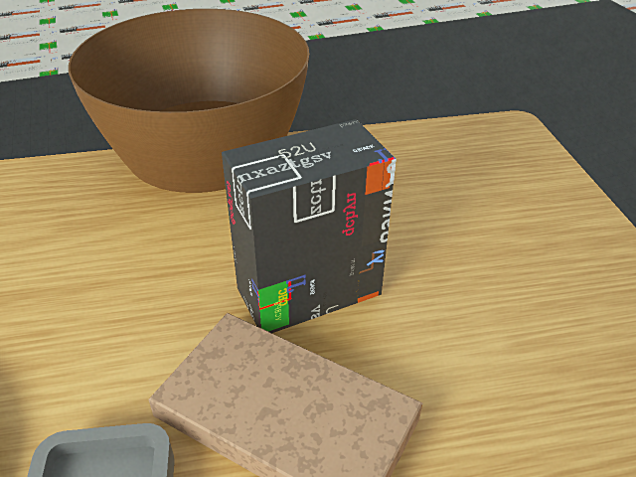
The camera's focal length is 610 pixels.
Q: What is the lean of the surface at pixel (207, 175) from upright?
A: 21 degrees
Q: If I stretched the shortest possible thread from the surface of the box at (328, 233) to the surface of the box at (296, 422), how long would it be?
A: 4 millimetres
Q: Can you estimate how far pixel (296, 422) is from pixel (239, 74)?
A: 285 millimetres
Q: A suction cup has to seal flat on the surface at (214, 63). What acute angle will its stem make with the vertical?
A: 72 degrees
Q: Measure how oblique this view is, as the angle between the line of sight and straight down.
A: 49 degrees
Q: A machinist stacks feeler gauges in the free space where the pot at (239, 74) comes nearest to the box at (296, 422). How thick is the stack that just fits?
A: 104 millimetres
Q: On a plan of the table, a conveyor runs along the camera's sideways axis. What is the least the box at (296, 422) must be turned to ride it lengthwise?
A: 30 degrees
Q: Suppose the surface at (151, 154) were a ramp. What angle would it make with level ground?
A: 73 degrees
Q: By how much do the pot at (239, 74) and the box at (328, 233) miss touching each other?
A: 65 millimetres
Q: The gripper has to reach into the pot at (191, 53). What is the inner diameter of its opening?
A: 143 millimetres
